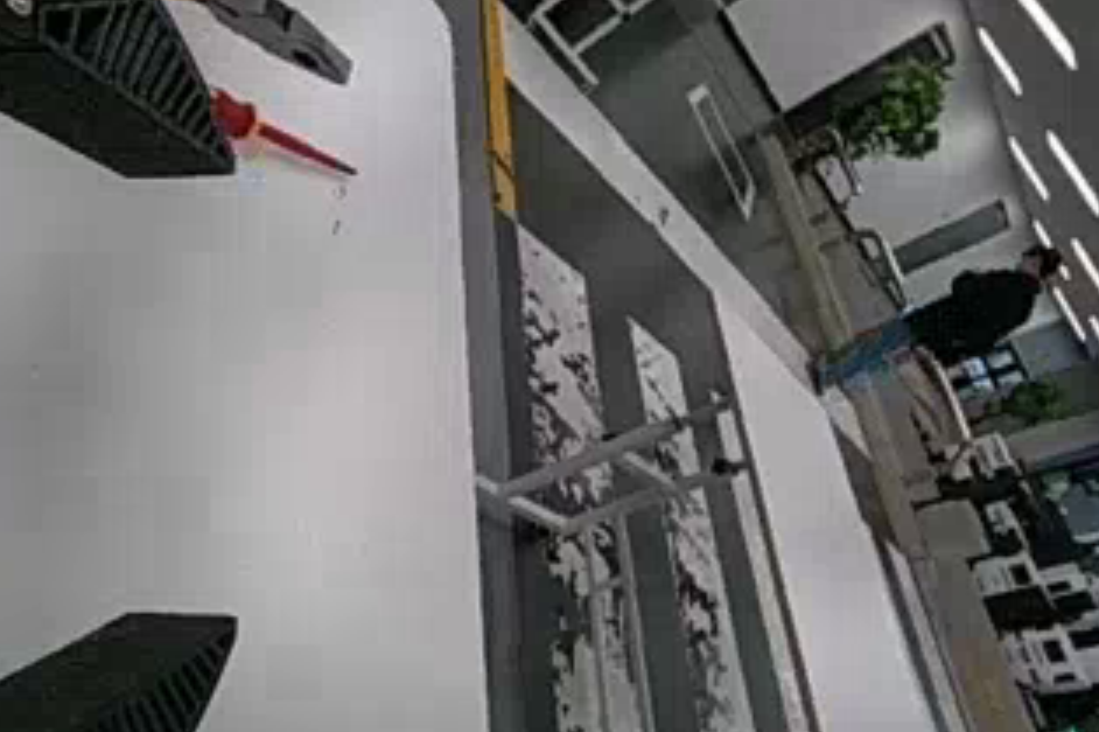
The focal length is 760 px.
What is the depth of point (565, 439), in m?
2.27
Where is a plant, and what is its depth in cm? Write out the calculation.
Position in the image: (887, 127)
Opposite edges: (890, 151), (896, 63)
Span in pixels = sqrt((896 - 890)^2 + (151 - 63)^2) = 88 px
Actual span ≈ 86.7 cm
Depth = focal length * actual span / span in pixels = 760 * 86.7 / 88 = 748.8 cm
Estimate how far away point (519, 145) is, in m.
2.89
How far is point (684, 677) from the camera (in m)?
2.27
